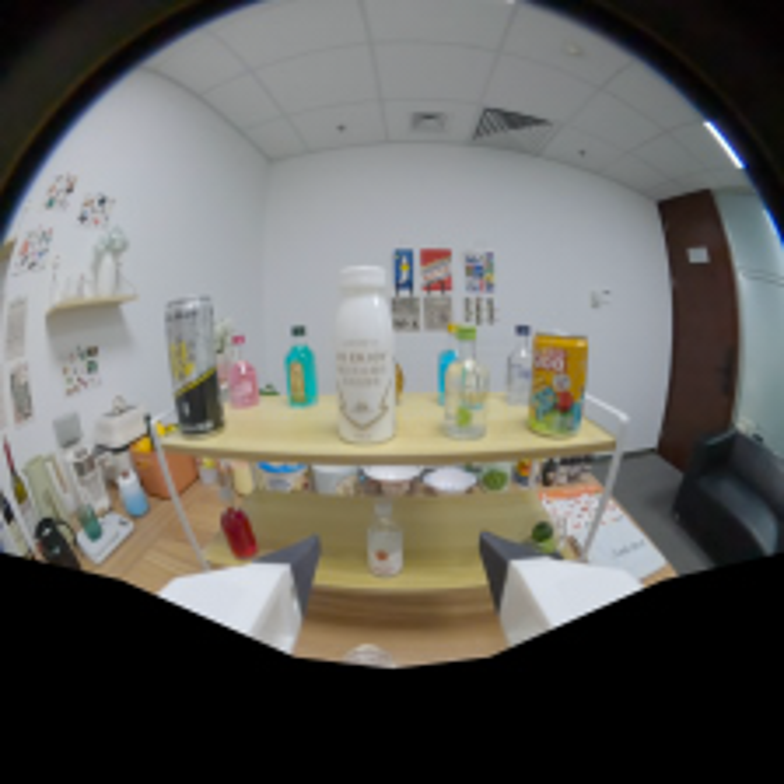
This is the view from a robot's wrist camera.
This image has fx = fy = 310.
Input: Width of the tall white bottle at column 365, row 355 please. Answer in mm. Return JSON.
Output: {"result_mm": 46}
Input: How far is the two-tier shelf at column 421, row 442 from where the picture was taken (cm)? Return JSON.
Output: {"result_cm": 26.2}
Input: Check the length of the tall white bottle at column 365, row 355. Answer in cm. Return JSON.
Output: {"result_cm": 14.6}
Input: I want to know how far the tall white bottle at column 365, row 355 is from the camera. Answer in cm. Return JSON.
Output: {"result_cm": 24.1}
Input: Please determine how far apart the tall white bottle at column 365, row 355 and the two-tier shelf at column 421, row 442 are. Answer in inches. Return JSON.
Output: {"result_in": 3.5}
